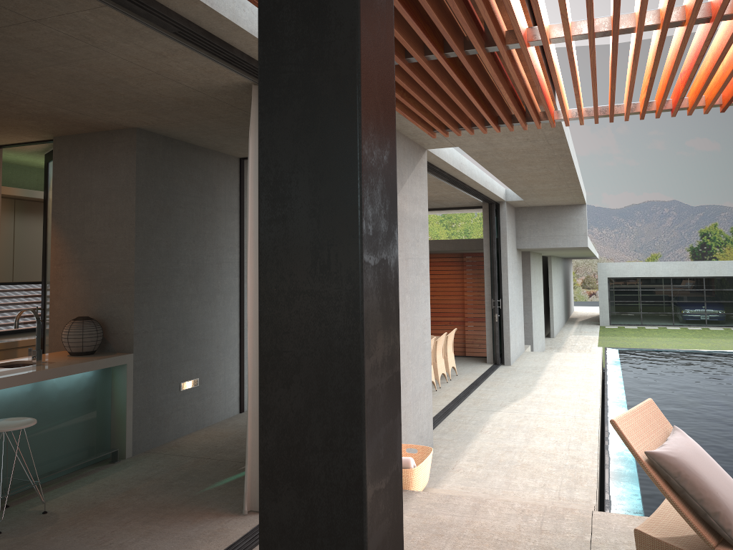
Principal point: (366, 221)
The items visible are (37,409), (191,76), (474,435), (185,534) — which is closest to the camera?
(185,534)

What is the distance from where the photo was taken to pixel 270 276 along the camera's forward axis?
689mm

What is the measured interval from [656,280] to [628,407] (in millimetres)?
20775

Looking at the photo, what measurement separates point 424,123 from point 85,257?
339 cm

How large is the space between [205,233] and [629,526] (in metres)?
4.72

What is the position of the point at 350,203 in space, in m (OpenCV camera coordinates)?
(-0.02, -0.02, 0.66)

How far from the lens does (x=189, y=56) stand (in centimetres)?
393

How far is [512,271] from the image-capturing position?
1332cm

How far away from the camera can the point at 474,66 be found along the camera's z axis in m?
3.71

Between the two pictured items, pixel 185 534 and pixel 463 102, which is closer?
pixel 185 534

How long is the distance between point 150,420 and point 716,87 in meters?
5.37

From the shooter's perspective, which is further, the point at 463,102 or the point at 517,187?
the point at 517,187

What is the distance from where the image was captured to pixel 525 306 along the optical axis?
16.5 metres

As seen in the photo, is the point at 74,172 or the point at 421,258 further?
the point at 421,258

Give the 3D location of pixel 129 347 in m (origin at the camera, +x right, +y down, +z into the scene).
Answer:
(-2.12, 1.13, 5.67)

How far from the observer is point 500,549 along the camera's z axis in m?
3.68

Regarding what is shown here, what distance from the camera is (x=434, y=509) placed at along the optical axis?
170 inches

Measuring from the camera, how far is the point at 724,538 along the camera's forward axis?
10.1ft

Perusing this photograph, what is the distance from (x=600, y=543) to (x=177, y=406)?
4.06 metres

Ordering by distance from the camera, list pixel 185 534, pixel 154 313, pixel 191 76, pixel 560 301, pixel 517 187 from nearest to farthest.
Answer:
pixel 185 534, pixel 191 76, pixel 154 313, pixel 517 187, pixel 560 301

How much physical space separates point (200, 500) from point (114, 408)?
1.56 metres

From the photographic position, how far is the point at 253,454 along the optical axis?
4.30 metres

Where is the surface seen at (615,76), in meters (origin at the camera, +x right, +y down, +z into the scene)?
(1.51, -0.88, 3.83)
